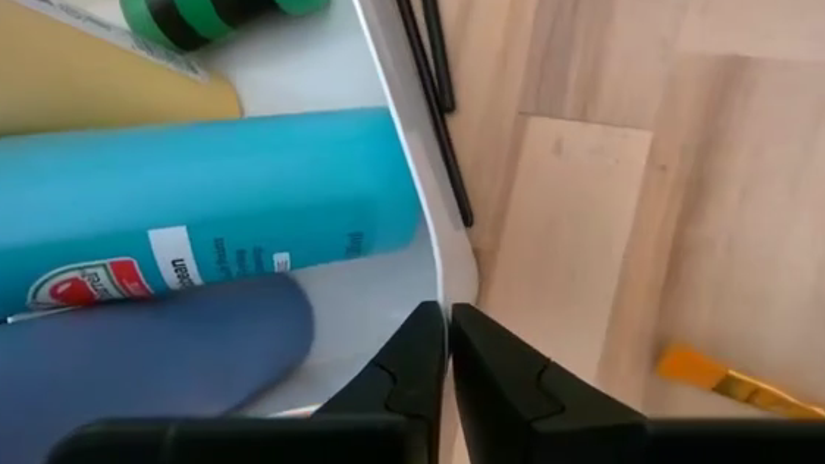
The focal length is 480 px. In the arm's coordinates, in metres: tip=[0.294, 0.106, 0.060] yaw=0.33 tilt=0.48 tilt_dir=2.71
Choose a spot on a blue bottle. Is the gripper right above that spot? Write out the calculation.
Blue bottle: at (85, 218)
Going straight down, the gripper lands at: (501, 292)
Gap right in the picture ≈ -0.082 m
Gap up in the picture ≈ 0.027 m
Picture right, in the arm's axes = (cos(yaw), sin(yaw)) = (cos(0.33), sin(0.33)) = (0.946, 0.324)
Picture up, in the arm's axes = (-sin(yaw), cos(yaw)) = (-0.324, 0.946)
Move = gap right * picture right + gap up * picture up = -0.082 * (0.946, 0.324) + 0.027 * (-0.324, 0.946) = (-0.086, -0.001) m
New position = tip + move = (0.294, 0.106) + (-0.086, -0.001) = (0.208, 0.105) m
Length of the move = sqrt((-0.086)^2 + (-0.001)^2) = 0.086 m
Lined up (within 0.02 m)? 0.086 >= 0.02, so no
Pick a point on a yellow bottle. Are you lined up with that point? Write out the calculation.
Yellow bottle: at (40, 71)
Going straight down, the gripper lands at: (501, 292)
Gap right in the picture ≈ -0.116 m
Gap up in the picture ≈ 0.069 m
Picture right, in the arm's axes = (cos(yaw), sin(yaw)) = (cos(0.33), sin(0.33)) = (0.946, 0.324)
Picture up, in the arm's axes = (-sin(yaw), cos(yaw)) = (-0.324, 0.946)
Move = gap right * picture right + gap up * picture up = -0.116 * (0.946, 0.324) + 0.069 * (-0.324, 0.946) = (-0.132, 0.028) m
New position = tip + move = (0.294, 0.106) + (-0.132, 0.028) = (0.162, 0.134) m
Length of the move = sqrt((-0.132)^2 + 0.028^2) = 0.135 m
Lined up (within 0.02 m)? 0.135 >= 0.02, so no
